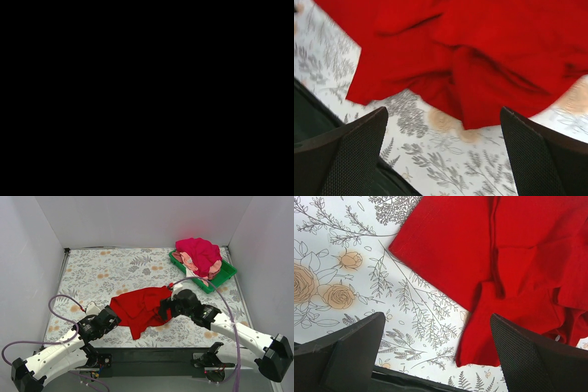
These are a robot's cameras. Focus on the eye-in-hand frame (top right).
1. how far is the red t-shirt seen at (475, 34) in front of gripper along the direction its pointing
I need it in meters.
The red t-shirt seen at (475, 34): 0.107 m.
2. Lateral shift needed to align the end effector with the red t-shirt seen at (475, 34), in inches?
Close to 1.4 in to the right.
